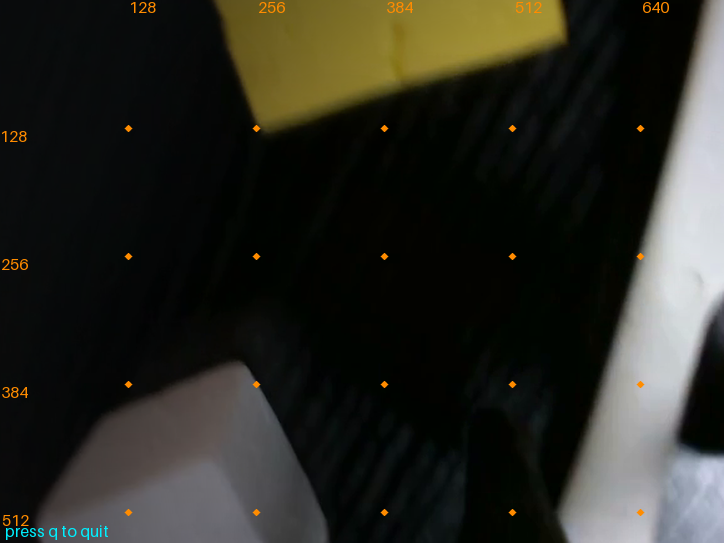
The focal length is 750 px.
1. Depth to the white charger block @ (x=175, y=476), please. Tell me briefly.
Maybe 10.1 centimetres.
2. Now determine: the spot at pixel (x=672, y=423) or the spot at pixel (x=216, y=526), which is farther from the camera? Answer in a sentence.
The spot at pixel (x=672, y=423) sits farther back.
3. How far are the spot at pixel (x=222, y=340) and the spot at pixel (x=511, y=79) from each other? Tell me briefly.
Roughly 6.4 centimetres.
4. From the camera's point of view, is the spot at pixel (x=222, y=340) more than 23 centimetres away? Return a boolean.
false
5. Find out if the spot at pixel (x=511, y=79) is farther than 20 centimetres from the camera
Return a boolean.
false
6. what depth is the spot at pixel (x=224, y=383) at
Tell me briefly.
Looks like 12.1 centimetres.
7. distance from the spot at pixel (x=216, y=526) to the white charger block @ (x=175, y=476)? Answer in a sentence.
They're about 0.9 centimetres apart.
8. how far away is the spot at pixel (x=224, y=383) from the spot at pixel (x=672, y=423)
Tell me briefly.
Roughly 7.5 centimetres in a straight line.
